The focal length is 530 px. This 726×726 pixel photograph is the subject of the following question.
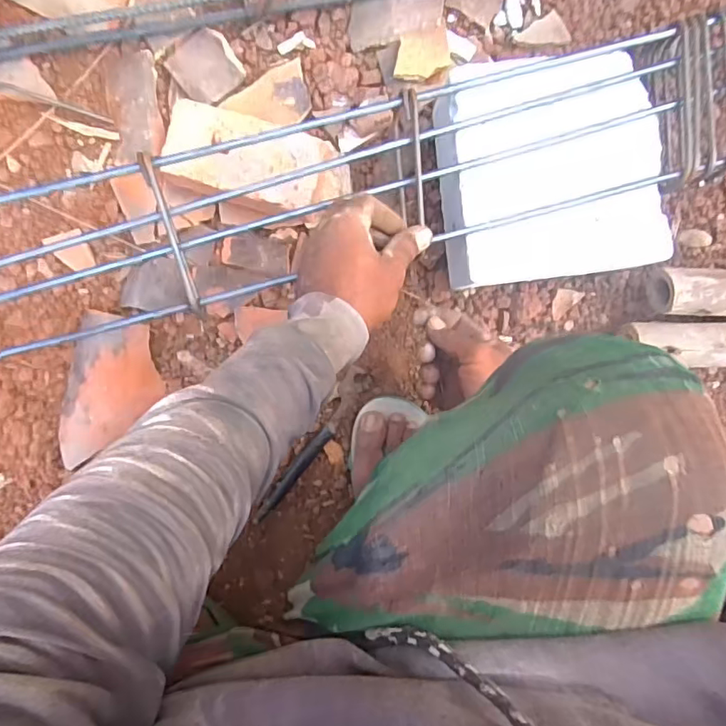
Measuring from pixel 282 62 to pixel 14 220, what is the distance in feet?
1.124

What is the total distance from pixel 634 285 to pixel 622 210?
0.394ft

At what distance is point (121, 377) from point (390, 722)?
50.7 centimetres

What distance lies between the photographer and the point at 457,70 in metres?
0.504

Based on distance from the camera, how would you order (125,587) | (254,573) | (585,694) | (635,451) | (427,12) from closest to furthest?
(635,451)
(585,694)
(125,587)
(427,12)
(254,573)

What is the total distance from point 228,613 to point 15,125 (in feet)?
1.986

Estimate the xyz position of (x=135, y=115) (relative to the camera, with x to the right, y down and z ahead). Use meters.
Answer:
(-0.246, -0.268, 0.601)

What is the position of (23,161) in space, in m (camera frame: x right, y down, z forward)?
(-0.373, -0.221, 0.610)

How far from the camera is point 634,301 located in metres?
0.640

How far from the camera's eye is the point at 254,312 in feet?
2.032

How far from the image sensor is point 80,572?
240 millimetres

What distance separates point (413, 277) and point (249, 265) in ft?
0.620

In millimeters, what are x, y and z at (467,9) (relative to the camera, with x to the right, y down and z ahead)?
(114, -381, 588)

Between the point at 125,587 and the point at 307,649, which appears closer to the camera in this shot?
the point at 125,587

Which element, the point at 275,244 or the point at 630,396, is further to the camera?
the point at 275,244

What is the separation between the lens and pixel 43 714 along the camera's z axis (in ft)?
0.652

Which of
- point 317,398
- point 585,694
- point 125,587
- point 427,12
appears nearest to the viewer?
point 585,694

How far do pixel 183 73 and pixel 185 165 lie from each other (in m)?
0.110

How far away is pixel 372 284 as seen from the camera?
42.2 cm

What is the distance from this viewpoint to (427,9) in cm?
58.4

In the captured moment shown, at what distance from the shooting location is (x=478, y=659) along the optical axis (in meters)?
0.229

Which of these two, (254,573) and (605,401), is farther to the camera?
(254,573)

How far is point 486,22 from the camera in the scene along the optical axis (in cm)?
59.1
